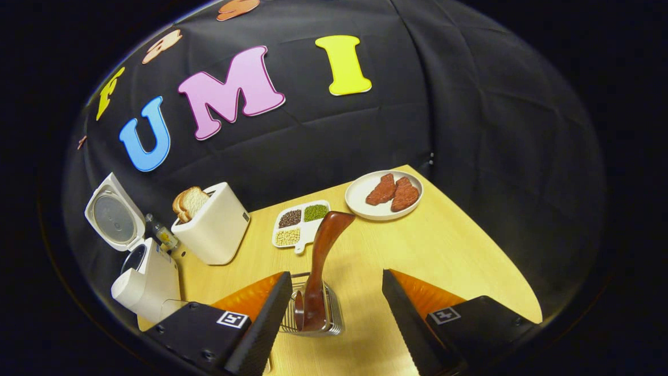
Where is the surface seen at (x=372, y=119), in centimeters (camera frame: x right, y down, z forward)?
(14.2, -28.9, 62.9)

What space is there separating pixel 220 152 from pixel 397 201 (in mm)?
615

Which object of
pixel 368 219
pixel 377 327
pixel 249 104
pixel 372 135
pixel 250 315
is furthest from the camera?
pixel 372 135

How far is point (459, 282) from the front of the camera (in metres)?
0.207

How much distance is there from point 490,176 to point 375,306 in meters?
0.650

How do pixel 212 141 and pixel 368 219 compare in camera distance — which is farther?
pixel 212 141

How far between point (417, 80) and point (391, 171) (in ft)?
1.622

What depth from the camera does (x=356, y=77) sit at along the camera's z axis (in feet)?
1.764

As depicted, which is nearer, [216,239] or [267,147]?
[216,239]

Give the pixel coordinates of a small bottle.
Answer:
(163, 235)

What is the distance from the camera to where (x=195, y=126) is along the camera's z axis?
1.599 feet

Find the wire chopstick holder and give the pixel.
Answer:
(335, 317)

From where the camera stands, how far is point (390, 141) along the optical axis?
688 millimetres

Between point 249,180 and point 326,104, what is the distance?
0.424 m

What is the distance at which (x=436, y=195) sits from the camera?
411 mm

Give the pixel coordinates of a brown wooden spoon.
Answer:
(319, 266)

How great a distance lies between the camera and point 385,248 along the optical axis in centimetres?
32.9

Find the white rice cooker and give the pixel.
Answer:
(146, 284)

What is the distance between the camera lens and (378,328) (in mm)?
187

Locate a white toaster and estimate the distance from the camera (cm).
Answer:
(211, 224), 35.4 cm

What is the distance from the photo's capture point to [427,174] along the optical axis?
2.688ft

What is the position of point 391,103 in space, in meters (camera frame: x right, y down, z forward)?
(0.221, -0.372, 0.611)
